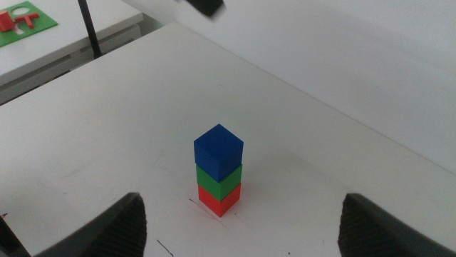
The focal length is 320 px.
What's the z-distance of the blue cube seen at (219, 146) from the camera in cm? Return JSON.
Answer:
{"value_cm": 43.7}
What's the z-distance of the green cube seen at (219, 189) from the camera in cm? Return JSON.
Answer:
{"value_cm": 46.9}
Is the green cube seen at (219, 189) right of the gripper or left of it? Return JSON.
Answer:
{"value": "left"}
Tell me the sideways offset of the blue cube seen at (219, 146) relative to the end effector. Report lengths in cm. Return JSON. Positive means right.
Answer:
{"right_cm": -1.8}
